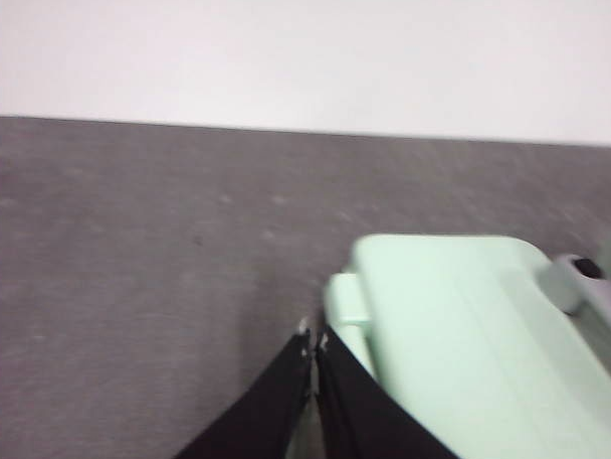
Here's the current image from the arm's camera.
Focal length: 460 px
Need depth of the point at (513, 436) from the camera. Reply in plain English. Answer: 9.5 inches from the camera.
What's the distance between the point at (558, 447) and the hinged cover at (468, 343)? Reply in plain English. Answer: Looks like 2.9 inches.
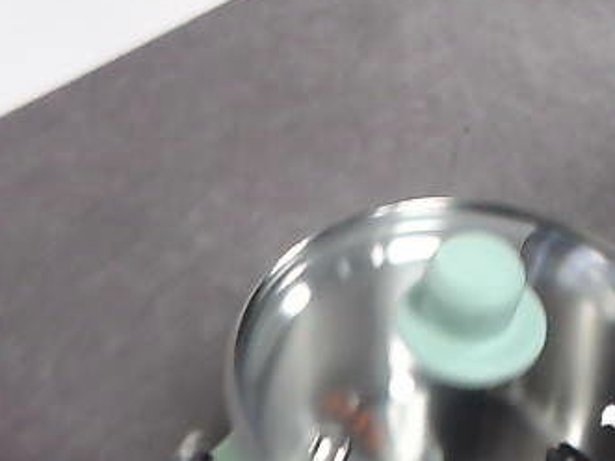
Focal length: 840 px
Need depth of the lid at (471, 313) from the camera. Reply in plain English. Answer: 10.0 inches from the camera.
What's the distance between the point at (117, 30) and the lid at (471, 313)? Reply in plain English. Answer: Looks like 22.1 inches.
